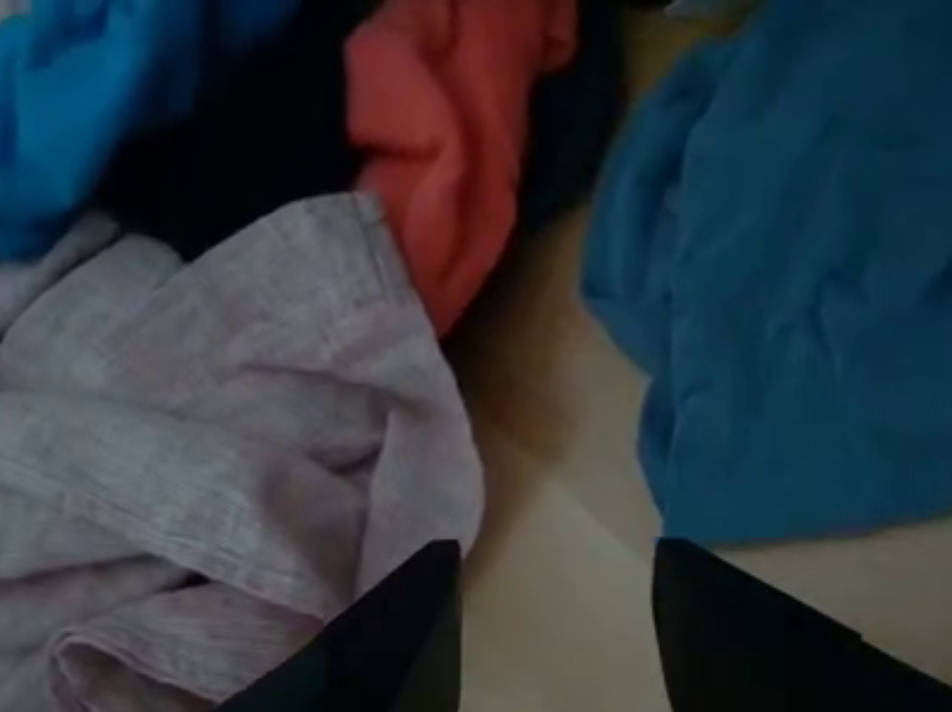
Aligning the claw with the small blue cloth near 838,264 in the end effector's frame takes 6.2cm right and 3.3cm up.
The approach depth from the fingertips to the small blue cloth is about 6.6cm.
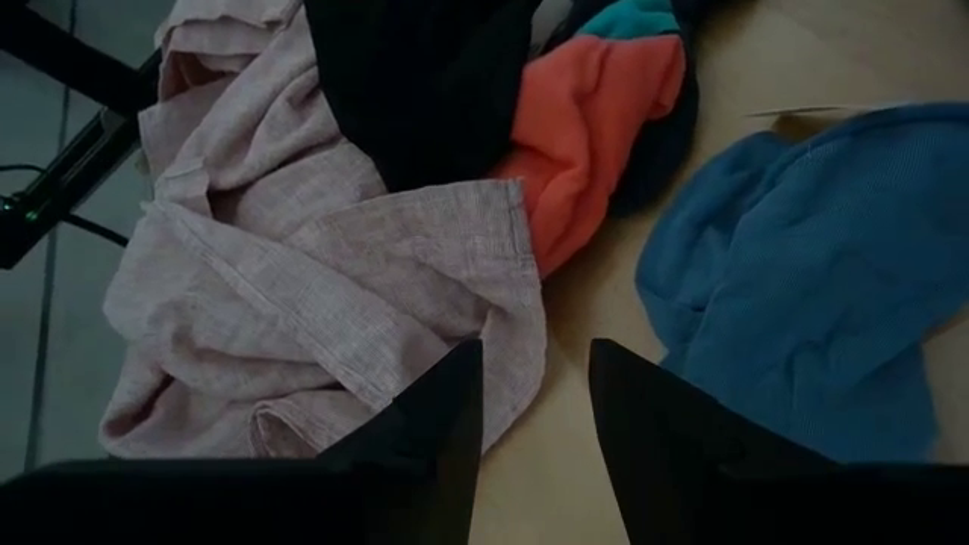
Aligning the claw with the black garment near 409,91 in the end effector's frame takes 4.7cm left and 5.6cm up.
The approach depth from the fingertips to the pink shirt near 303,288 is about 10.3cm.
